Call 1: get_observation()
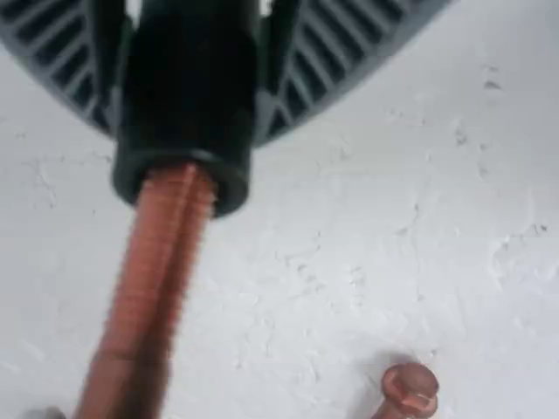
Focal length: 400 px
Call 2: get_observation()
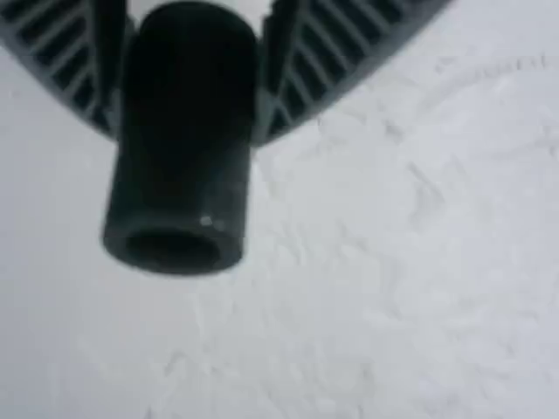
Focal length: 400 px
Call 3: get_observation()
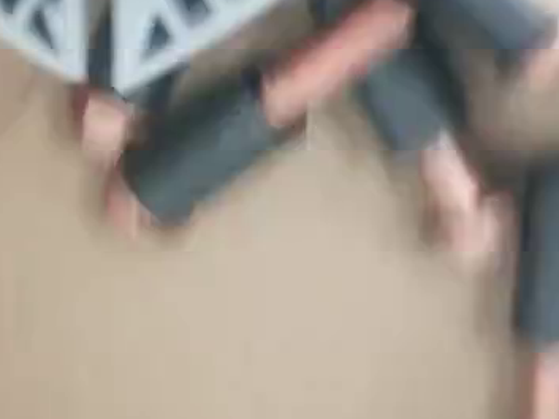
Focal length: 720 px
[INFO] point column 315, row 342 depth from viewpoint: 23.2 centimeters
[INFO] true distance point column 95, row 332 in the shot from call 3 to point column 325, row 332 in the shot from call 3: 7.4 centimeters
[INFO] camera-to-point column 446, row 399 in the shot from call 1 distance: 21.1 centimeters
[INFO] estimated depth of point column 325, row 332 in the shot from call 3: 23.2 centimeters
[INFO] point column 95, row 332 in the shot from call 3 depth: 23.1 centimeters
